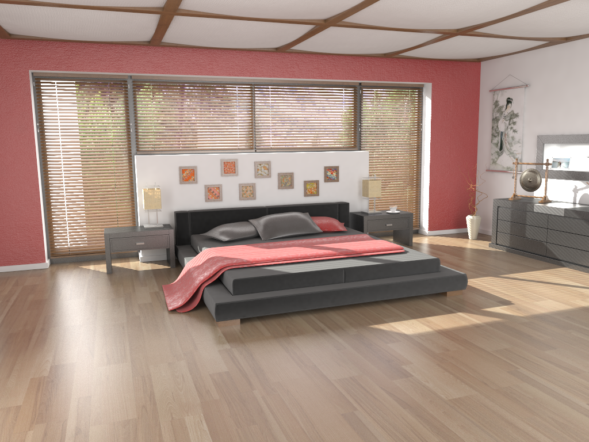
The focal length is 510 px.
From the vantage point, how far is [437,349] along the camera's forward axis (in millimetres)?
3254

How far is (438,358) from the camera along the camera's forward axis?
312 centimetres

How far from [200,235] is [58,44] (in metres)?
2.49

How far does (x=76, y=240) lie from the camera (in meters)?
5.82

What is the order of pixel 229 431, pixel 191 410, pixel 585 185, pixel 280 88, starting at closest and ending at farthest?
1. pixel 229 431
2. pixel 191 410
3. pixel 585 185
4. pixel 280 88

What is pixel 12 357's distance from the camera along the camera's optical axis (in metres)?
3.22

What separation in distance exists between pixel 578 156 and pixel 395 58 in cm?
254

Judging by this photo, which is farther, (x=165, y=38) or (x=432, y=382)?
(x=165, y=38)

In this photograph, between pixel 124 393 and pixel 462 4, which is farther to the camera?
pixel 462 4

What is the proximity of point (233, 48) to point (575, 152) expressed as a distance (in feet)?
13.8

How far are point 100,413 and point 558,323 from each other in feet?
10.2

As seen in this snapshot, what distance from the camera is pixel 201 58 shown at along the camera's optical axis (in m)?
5.84

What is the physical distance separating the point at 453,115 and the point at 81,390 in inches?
236

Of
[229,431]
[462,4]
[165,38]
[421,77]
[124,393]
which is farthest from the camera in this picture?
[421,77]

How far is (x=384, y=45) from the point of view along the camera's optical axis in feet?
17.8

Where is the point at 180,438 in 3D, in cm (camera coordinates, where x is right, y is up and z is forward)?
(-51, -98, 230)

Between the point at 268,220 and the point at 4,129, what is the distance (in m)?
2.89

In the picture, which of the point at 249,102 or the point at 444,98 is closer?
the point at 249,102

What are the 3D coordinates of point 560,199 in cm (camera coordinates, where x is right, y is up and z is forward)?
(314, 25, 602)

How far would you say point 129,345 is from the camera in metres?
3.40

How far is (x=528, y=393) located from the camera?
8.76ft

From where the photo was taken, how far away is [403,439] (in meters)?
2.27

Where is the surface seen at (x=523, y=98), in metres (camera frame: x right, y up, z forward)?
(2.89, 1.55, 6.43)
